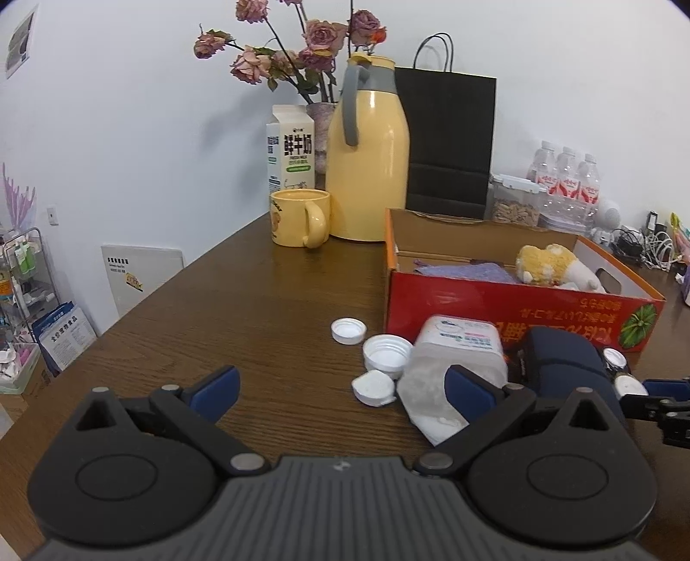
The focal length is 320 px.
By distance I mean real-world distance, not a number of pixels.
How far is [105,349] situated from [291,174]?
449mm

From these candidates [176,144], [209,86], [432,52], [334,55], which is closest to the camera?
[334,55]

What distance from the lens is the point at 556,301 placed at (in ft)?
0.787

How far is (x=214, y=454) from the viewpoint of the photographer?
0.061 m

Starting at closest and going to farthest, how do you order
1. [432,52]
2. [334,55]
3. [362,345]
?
[362,345], [334,55], [432,52]

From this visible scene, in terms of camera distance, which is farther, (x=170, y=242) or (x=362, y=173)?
(x=170, y=242)

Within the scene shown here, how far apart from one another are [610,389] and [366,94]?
488mm

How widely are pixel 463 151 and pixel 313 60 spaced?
32.9cm

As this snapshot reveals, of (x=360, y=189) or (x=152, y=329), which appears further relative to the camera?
(x=360, y=189)

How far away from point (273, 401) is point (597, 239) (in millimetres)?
829

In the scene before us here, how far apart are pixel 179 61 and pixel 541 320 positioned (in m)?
1.013

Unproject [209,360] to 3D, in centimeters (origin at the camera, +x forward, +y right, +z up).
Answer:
(25.4, -11.4, -6.1)

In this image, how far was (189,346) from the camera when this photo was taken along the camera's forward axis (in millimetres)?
268

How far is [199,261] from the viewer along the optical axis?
0.444 m

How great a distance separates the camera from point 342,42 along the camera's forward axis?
0.448 metres

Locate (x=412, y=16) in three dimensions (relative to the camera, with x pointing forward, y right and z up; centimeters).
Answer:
(53.0, 15.9, 62.4)

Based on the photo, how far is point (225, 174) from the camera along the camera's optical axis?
787 mm

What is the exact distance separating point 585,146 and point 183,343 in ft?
2.962

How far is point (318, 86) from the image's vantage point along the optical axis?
553 millimetres

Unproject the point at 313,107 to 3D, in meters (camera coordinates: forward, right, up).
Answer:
(0.566, -0.058, 0.359)

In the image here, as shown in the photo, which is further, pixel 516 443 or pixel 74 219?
pixel 74 219

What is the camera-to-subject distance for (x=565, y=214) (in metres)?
0.607

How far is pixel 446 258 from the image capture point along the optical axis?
468mm
